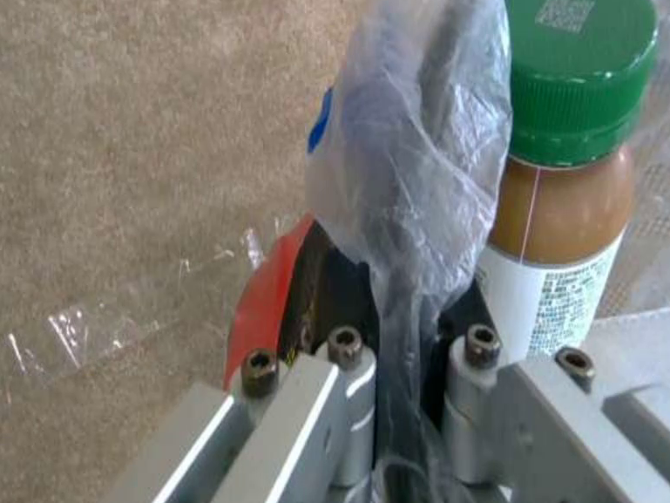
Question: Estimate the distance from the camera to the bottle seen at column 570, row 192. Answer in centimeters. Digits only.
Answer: 15.5

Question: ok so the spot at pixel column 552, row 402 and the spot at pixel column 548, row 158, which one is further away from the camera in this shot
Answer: spot at pixel column 548, row 158

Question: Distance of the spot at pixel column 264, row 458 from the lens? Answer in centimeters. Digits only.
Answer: 7.0

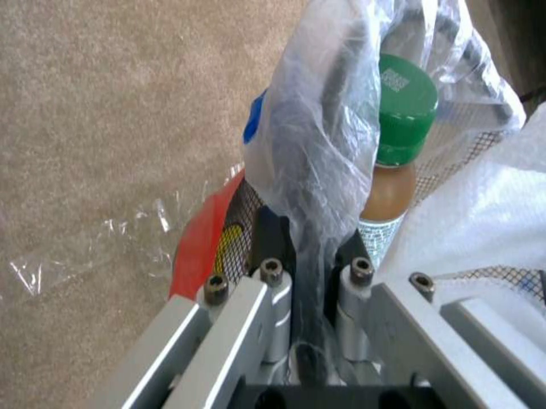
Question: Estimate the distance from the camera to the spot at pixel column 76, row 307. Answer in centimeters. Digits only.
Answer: 38.7

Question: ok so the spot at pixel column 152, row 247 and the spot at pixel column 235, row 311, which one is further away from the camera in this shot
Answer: spot at pixel column 152, row 247

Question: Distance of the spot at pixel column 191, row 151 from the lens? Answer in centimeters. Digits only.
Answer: 49.8

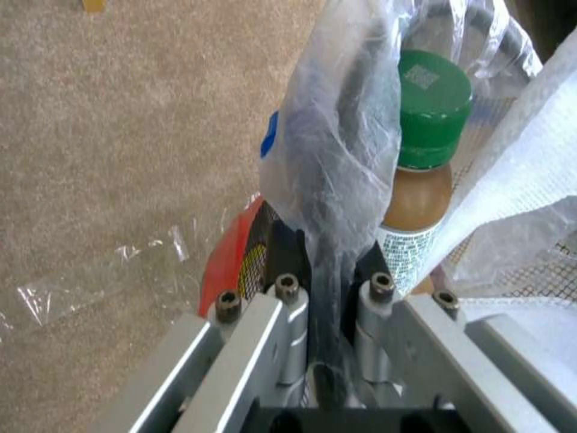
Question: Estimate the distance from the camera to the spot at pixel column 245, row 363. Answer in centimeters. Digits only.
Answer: 6.9

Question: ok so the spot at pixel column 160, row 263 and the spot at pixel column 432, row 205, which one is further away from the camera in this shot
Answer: spot at pixel column 160, row 263

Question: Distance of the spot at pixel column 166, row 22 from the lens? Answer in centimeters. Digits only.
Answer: 50.0

